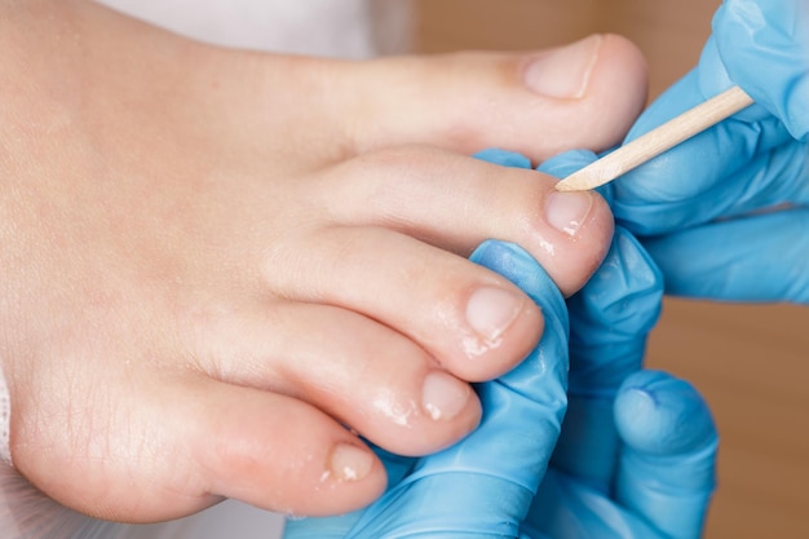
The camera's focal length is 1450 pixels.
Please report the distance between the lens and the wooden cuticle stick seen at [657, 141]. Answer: 266 mm
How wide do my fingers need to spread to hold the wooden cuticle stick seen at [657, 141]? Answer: 4 mm
